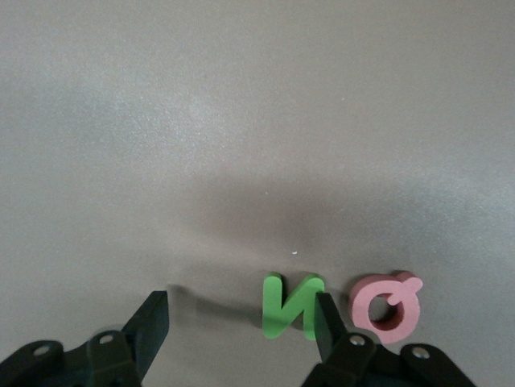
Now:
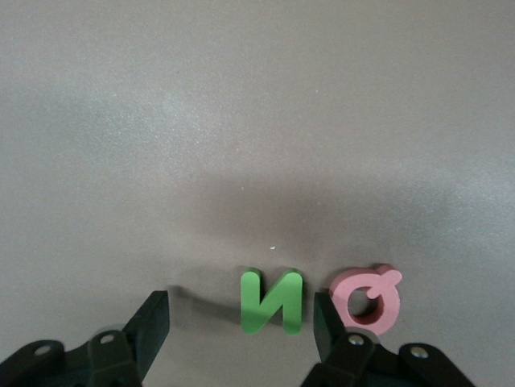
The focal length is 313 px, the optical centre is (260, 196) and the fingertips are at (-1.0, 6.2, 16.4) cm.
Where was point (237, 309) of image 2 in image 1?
[259, 313]
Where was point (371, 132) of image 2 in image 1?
[395, 141]
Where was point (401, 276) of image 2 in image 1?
[421, 283]
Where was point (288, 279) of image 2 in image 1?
[310, 284]
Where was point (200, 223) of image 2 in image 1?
[223, 227]
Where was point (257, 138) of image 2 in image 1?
[282, 144]
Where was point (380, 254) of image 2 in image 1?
[400, 261]
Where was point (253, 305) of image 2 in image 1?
[274, 309]
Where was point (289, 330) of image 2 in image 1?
[309, 334]
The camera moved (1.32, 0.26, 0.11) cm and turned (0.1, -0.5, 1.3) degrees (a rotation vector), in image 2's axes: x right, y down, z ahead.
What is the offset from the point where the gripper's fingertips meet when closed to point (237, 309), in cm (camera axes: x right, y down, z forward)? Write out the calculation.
In image 1: (259, 313)
Lens distortion: small
Corrected for the turn = (259, 313) rotated by (-0.1, 0.5, -1.3) degrees = (264, 314)
Shift in x = 264 - 237 = 27 px
Pixels from centre = 264 - 260 = 4 px
Depth = (focal length × move right - pixels from centre × move ahead) / shift = (313 × 1.32 - 4 × 0.11) / 27 = (413.16 - 0.44) / 27 = 412.72 / 27 = 15.3 cm
Right of the camera = (x - centre x) × depth / focal length = (237 - 260) × 15.3 / 313 = -1.1 cm
Down from the camera = (y - centre y) × depth / focal length = (309 - 196) × 15.3 / 313 = 5.5 cm
From the fingertips = (right, down, depth) - fingertips = (-1.1, 5.5, 15.3) - (-1.0, 6.2, 16.4) = (-0.1, -0.7, -1.1) cm
Between the fingers? yes
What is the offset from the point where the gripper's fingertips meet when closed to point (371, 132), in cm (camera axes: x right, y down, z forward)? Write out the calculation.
In image 1: (395, 141)
Lens distortion: small
Corrected for the turn = (395, 141) rotated by (-0.1, 0.5, -1.3) degrees = (397, 138)
Shift in x = 397 - 371 = 26 px
Pixels from centre = 397 - 260 = 137 px
Depth = (focal length × move right - pixels from centre × move ahead) / shift = (313 × 1.32 - 137 × 0.11) / 26 = (413.16 - 15.07) / 26 = 398.09 / 26 = 15.3 cm
Right of the camera = (x - centre x) × depth / focal length = (371 - 260) × 15.3 / 313 = 5.4 cm
Down from the camera = (y - centre y) × depth / focal length = (132 - 196) × 15.3 / 313 = -3.1 cm
From the fingertips = (right, down, depth) - fingertips = (5.4, -3.1, 15.3) - (-1.0, 6.2, 16.4) = (6.4, -9.3, -1.1) cm
Between the fingers? no
